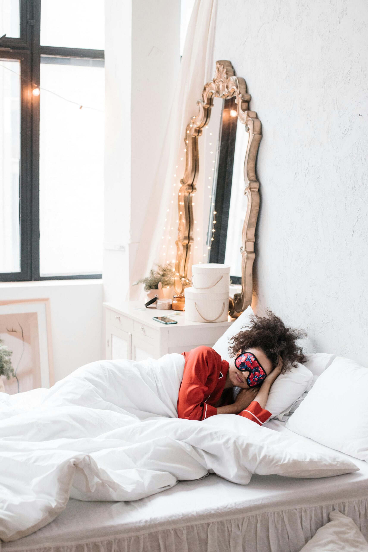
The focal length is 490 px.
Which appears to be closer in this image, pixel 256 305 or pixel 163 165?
pixel 256 305

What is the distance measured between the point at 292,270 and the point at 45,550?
63.6 inches

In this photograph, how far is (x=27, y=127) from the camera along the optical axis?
375 cm

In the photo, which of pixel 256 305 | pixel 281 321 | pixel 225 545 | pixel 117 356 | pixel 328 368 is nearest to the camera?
pixel 225 545

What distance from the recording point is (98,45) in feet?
12.6

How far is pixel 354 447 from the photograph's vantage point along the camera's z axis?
1.62 m

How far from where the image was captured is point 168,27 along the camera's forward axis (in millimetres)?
3443

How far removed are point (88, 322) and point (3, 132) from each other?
62.5 inches

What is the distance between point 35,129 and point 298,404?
114 inches

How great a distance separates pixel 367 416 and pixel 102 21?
3537 mm

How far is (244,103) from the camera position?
264 cm

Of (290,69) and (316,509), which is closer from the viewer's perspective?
(316,509)

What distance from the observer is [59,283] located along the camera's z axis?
3803mm

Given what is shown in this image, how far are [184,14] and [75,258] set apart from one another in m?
1.99

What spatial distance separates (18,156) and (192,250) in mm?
1617

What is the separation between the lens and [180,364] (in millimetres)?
2047

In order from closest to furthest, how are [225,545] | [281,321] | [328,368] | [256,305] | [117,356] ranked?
[225,545] → [328,368] → [281,321] → [256,305] → [117,356]

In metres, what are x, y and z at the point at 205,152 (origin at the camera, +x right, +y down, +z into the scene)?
(0.14, -0.77, 3.07)

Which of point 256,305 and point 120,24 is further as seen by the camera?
point 120,24

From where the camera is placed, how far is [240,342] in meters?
2.09

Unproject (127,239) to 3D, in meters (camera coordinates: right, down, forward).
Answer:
(-0.40, -0.26, 3.52)

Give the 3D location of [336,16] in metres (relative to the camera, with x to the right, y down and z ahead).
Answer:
(0.63, -1.07, 2.02)

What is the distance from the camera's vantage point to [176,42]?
11.5 ft
